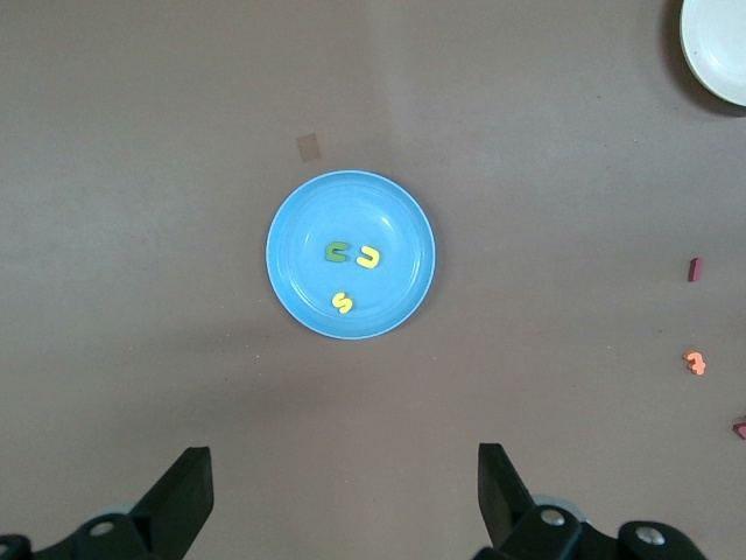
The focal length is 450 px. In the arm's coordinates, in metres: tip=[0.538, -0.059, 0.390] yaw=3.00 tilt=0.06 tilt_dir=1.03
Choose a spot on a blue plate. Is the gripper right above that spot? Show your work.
Blue plate: at (294, 222)
Spot straight below the gripper: (375, 291)
Offset right in the picture ≈ -0.094 m
Offset up in the picture ≈ 0.086 m
Picture right, in the arm's axes = (cos(yaw), sin(yaw)) = (cos(3.00), sin(3.00)) = (-0.990, 0.141)
Picture up, in the arm's axes = (-sin(yaw), cos(yaw)) = (-0.141, -0.990)
Move = offset right × picture right + offset up × picture up = -0.094 × (-0.990, 0.141) + 0.086 × (-0.141, -0.990) = (0.081, -0.098) m
New position = tip + move = (0.538, -0.059) + (0.081, -0.098) = (0.619, -0.157) m
Length of the move = √(0.081² + (-0.098)²) = 0.127 m
Lined up (within 0.02 m)? 0.127 ≥ 0.02, so no
